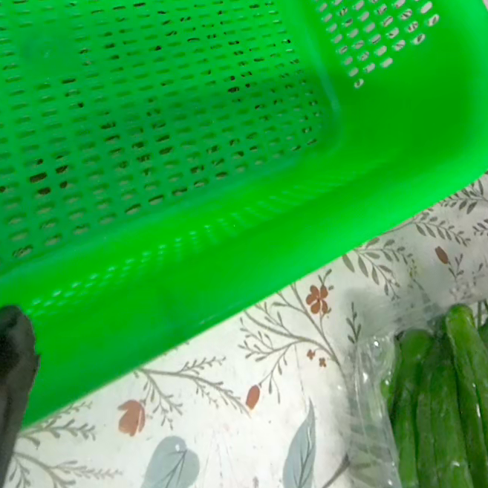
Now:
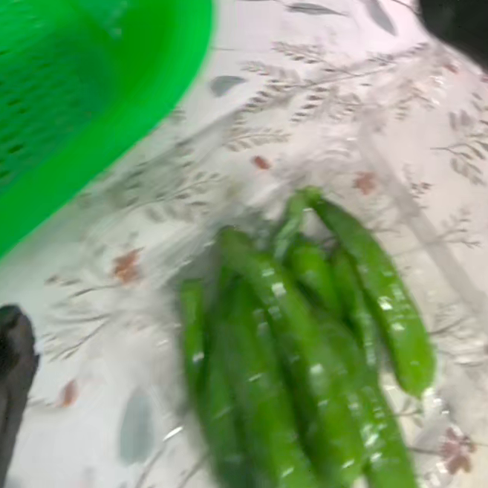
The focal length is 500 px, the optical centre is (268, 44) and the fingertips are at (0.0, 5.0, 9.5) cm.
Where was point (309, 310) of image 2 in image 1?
out of view
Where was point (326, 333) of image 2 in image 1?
out of view
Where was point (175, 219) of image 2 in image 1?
[364, 273]
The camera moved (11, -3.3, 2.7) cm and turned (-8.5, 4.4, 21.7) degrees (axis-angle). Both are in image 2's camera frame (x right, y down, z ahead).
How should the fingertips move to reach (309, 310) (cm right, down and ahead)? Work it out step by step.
Same point in image 1: out of view, so can't triangulate
Depth by eye ≈ 21.9 cm
Right of the camera ≈ 1.8 cm
Down from the camera ≈ 10.9 cm
Offset = (right, down, depth) - fingertips = (1.8, 10.9, 21.9) - (0.0, 5.0, 9.5) = (1.8, 5.9, 12.4) cm
Between the fingers? no
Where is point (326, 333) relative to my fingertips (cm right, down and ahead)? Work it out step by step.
Same point in image 1: out of view, so can't triangulate
Depth by eye ≈ 21.6 cm
Right of the camera ≈ 2.5 cm
Down from the camera ≈ 11.7 cm
Offset = (right, down, depth) - fingertips = (2.5, 11.7, 21.6) - (0.0, 5.0, 9.5) = (2.5, 6.7, 12.1) cm
Between the fingers? no
